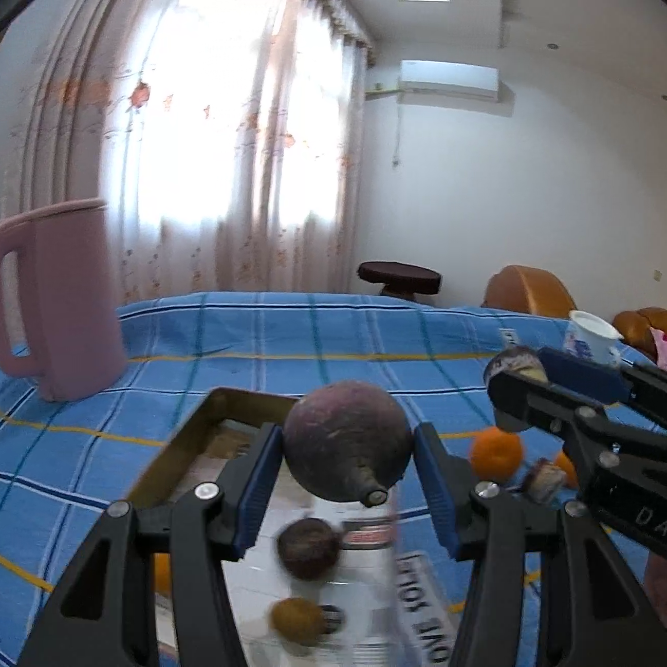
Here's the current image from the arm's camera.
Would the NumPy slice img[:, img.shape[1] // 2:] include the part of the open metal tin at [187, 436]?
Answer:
no
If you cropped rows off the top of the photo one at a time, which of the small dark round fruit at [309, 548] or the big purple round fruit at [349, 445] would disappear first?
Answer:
the big purple round fruit
